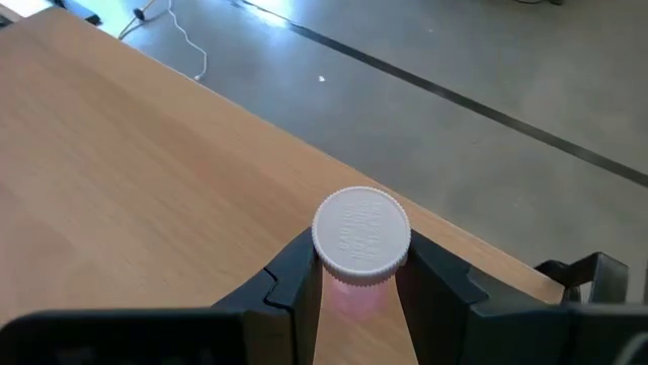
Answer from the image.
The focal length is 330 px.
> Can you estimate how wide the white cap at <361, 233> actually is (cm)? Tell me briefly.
I'd estimate 2.5 centimetres.
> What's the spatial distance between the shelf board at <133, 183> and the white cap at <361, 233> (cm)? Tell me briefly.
Close to 14.8 centimetres.
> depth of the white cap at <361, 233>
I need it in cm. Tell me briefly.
Close to 8.5 centimetres.
